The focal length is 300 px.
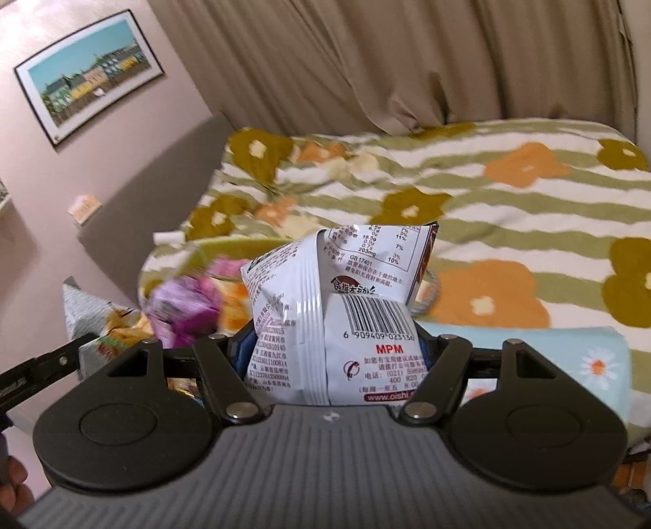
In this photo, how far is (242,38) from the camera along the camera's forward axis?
3.926ft

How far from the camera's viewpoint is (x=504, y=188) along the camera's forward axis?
28.27 inches

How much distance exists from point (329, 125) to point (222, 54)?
2.375 feet

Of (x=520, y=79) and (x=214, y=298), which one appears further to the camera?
(x=520, y=79)

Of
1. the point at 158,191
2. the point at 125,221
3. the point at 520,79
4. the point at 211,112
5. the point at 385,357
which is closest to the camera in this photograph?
the point at 385,357

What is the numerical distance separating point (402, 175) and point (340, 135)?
64.8 centimetres

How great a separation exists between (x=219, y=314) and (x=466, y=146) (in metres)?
0.925

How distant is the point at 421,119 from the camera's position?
115.9 centimetres

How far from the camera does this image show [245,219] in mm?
1113

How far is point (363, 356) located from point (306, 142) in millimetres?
1283

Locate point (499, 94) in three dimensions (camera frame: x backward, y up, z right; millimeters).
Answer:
(-1007, 671, 717)

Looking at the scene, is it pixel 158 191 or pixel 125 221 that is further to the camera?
pixel 158 191

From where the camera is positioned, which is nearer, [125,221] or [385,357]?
[385,357]

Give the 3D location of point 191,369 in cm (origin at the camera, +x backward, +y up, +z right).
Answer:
(-8.2, -3.6, -4.3)

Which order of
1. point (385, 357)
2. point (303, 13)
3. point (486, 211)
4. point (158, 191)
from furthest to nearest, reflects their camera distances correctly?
1. point (158, 191)
2. point (303, 13)
3. point (486, 211)
4. point (385, 357)

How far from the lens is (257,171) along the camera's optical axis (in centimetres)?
125.5

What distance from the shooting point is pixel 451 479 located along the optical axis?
0.120 ft

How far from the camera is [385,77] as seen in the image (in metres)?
1.109

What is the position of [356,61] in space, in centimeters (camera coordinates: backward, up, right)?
(-105.2, 77.7, 10.5)

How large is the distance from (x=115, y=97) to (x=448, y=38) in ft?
5.021

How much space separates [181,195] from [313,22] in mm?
1018

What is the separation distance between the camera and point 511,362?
0.070 meters

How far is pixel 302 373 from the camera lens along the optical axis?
0.097 m
